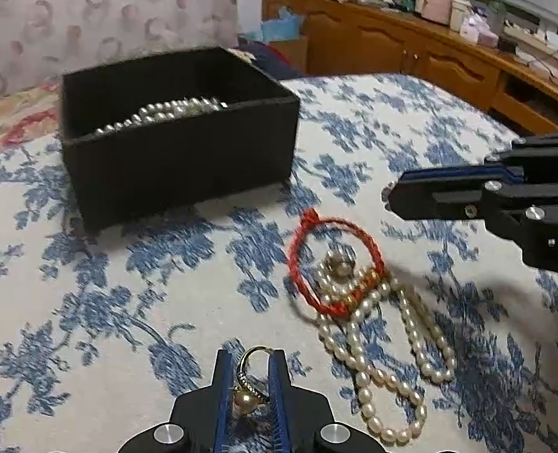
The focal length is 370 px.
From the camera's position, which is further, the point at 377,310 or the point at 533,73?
the point at 533,73

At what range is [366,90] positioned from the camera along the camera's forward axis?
386mm

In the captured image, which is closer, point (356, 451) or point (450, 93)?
point (356, 451)

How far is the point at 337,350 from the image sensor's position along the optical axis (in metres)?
0.14

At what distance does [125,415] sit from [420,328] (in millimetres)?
133

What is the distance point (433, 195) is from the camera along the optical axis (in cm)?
14.9

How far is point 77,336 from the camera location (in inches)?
5.48

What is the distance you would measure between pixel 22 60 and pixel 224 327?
2.04 meters

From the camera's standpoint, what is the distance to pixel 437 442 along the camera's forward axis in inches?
4.71

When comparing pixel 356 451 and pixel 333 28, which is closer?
pixel 356 451

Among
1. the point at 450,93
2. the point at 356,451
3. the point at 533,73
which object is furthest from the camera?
the point at 450,93

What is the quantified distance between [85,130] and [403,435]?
28.3cm

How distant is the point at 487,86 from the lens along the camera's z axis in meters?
1.13

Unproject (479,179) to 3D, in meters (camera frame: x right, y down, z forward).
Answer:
(0.083, -0.021, 0.139)

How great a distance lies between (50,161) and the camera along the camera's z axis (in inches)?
9.41

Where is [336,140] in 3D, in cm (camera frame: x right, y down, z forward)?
(4.5, -6.7, 28.5)

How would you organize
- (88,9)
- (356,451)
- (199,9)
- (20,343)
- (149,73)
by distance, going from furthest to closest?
(199,9) → (88,9) → (149,73) → (20,343) → (356,451)

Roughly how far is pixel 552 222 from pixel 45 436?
0.626 ft

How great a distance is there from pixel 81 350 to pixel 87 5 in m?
2.02

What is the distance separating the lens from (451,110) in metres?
0.39

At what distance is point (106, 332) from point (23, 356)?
0.136 feet

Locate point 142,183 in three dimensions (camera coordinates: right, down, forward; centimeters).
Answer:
(-7.0, -2.3, 18.5)

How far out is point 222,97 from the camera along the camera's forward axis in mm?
287
